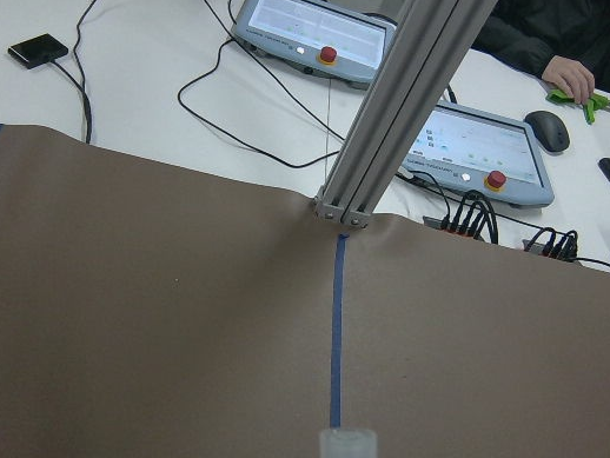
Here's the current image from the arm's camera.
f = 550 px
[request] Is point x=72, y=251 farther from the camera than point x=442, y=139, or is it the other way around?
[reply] Point x=442, y=139.
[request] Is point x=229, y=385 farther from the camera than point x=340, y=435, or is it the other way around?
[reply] Point x=229, y=385.
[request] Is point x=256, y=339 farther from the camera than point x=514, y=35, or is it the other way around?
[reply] Point x=514, y=35.
